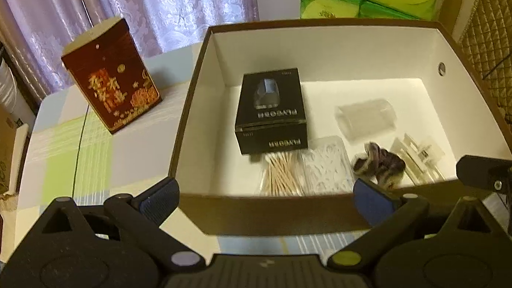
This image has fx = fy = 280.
Is the measured width of the black carton located at <271, 110> below 4 centimetres?
No.
To end up at the red carton located at <112, 78>, should the cotton swabs be nudged left or right?
left
Which way does the cotton swabs have to go in the picture to reach the black carton located at <271, 110>? Up or down?
up
Tell me if the cotton swabs is up or down from the red carton located at <112, 78> in this photo.
down
